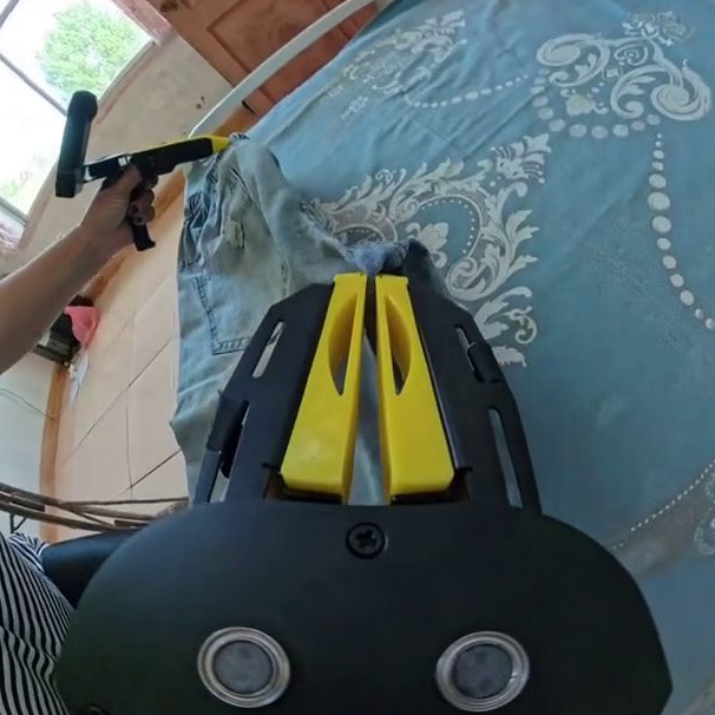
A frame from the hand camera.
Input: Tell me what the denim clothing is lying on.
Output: A blue patterned bed sheet
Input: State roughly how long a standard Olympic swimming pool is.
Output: An Olympic swimming pool is 50 metres long.
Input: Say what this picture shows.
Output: Two black and yellow grippers are holding a piece of light blue denim clothing at the edge of a bed.
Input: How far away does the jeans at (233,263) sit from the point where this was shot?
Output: roughly 445 millimetres
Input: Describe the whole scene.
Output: A bed covered with a blue sheet with white ornate patterns fills much of the view, with denim clothing draped at its edge. A black gripper with yellow jaws is in the foreground, and a hand holds a similar one on the left. Behind them are a tiled floor, a bright window and a reddish-brown wooden surface.
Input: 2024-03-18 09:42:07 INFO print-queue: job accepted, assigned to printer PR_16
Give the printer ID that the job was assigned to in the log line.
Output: PR_16
